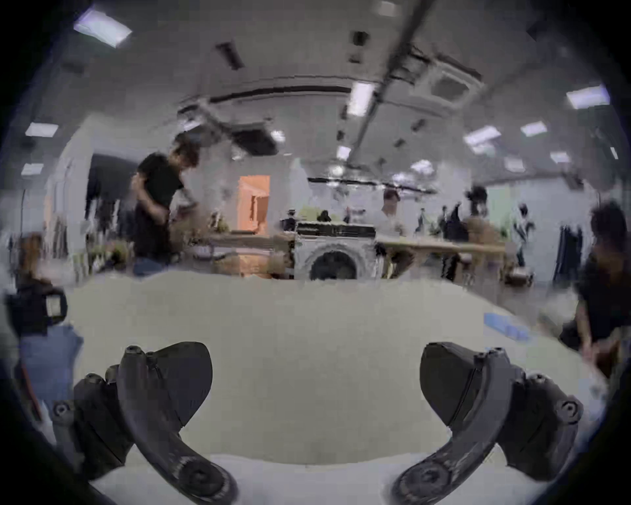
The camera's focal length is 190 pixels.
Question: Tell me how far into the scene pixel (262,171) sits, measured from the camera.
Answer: About 231.8in

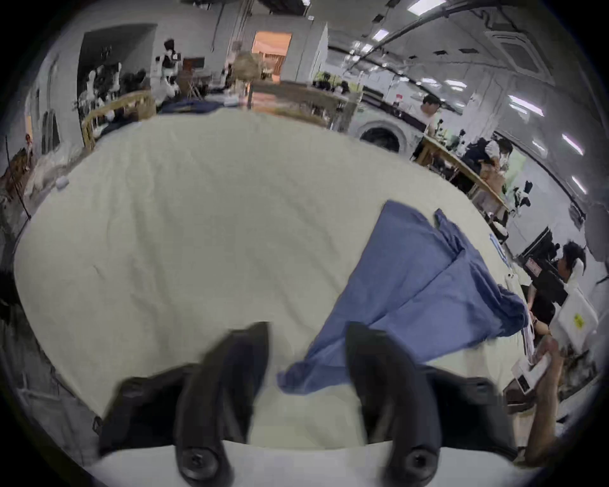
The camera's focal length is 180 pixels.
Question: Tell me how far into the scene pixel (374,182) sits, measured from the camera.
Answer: About 18.7in

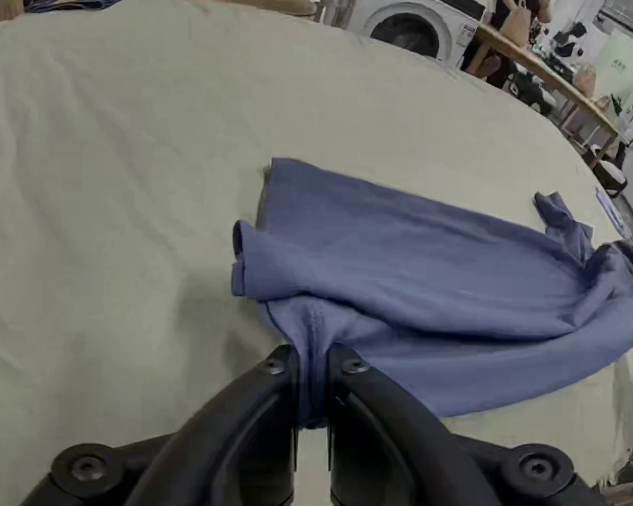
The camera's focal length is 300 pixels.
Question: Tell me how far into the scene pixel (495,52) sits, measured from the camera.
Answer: About 64.4in

